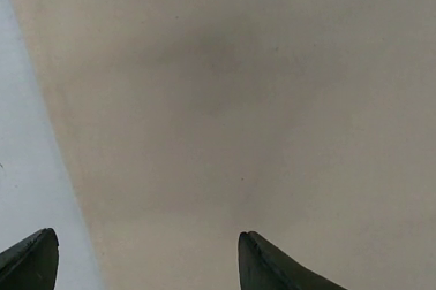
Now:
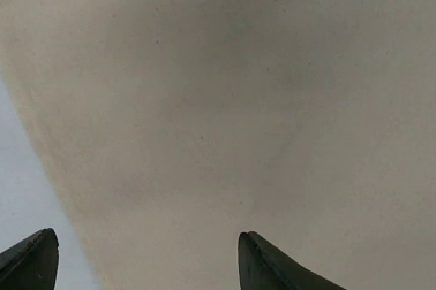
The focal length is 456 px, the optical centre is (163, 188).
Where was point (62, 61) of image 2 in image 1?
[85, 31]
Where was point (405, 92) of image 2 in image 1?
[398, 76]
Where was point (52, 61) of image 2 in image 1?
[75, 30]
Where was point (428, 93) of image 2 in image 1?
[418, 78]
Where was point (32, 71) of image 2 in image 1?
[55, 39]
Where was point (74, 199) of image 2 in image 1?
[81, 171]
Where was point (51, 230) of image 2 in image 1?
on the gripper
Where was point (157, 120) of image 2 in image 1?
[170, 93]
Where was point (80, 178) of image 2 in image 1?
[89, 149]
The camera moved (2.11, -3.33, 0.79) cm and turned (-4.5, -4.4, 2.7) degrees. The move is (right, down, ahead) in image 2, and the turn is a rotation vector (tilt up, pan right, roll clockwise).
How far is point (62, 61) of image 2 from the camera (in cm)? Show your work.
Match in image 1: (85, 31)
Lens distortion: small
With the camera's turn undone = (85, 31) rotated by (4.5, 4.4, -2.7) degrees = (111, -5)
Parallax in y = -5 - 61 = -66 px
Pixels from centre = -5 - 188 = -193 px
Depth = (focal length · move down - pixels from centre · move ahead) / parallax = (456 · (-3.33) - (-193) · 0.79) / (-66) = (-1518.48 - (-152.47)) / (-66) = -1366.01 / (-66) = 20.7 cm
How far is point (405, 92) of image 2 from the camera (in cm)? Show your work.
Match in image 1: (398, 76)
Lens distortion: small
With the camera's turn undone = (398, 76) rotated by (4.5, 4.4, -2.7) degrees = (444, 19)
Parallax in y = 19 - 92 = -73 px
Pixels from centre = 19 - 188 = -169 px
Depth = (focal length · move down - pixels from centre · move ahead) / parallax = (456 · (-3.33) - (-169) · 0.79) / (-73) = (-1518.48 - (-133.51)) / (-73) = -1384.97 / (-73) = 19.0 cm
